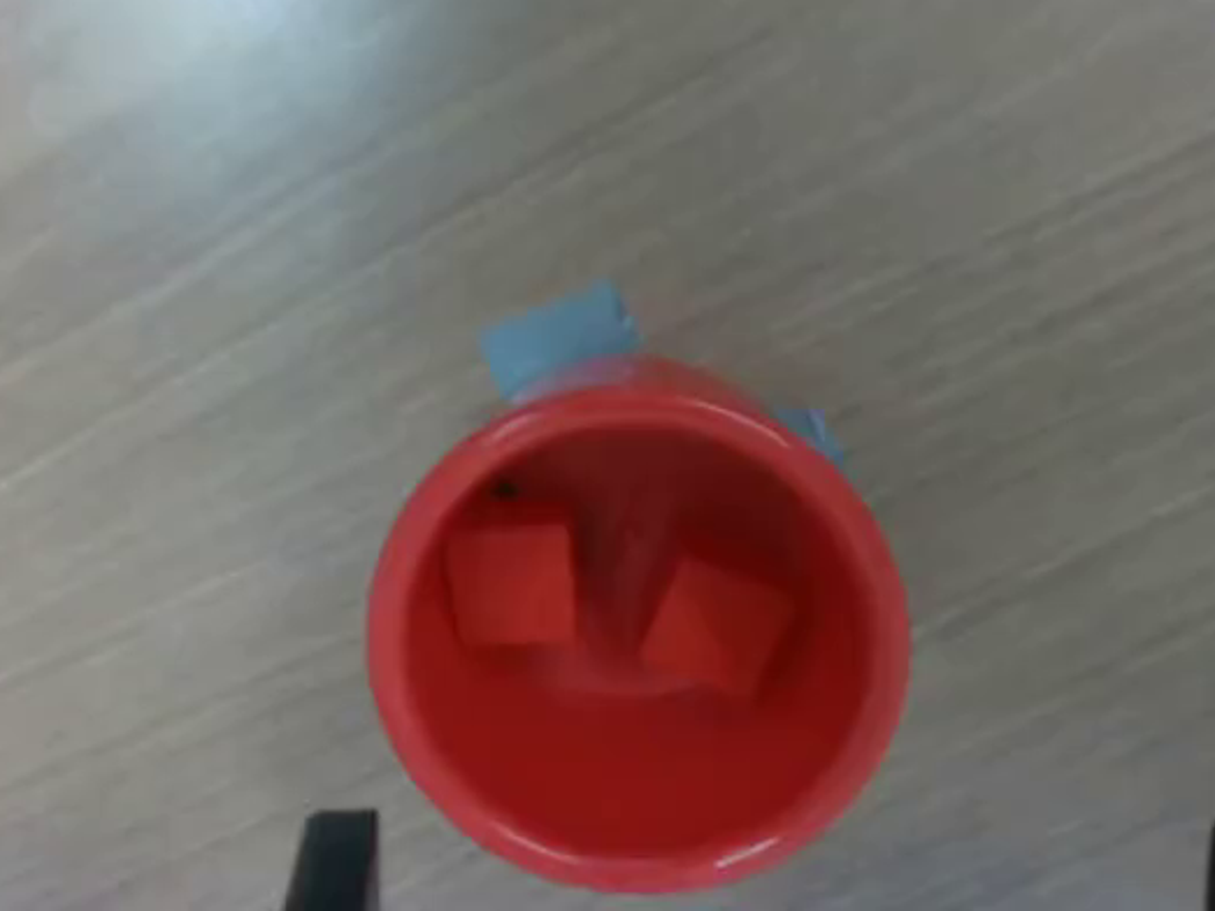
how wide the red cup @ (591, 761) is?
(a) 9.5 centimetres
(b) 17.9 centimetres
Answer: a
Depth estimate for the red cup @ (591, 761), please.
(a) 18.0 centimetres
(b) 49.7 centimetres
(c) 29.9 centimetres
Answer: c
